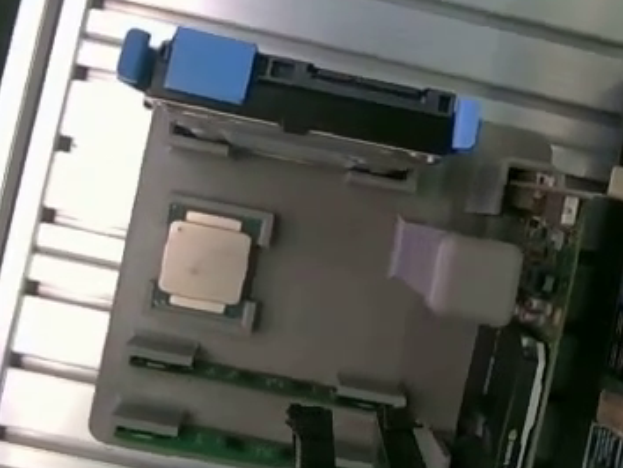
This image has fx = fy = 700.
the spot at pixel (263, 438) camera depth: 37.7 cm.
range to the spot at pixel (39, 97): 38.0 cm.
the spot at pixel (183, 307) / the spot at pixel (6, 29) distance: 102.8 cm.
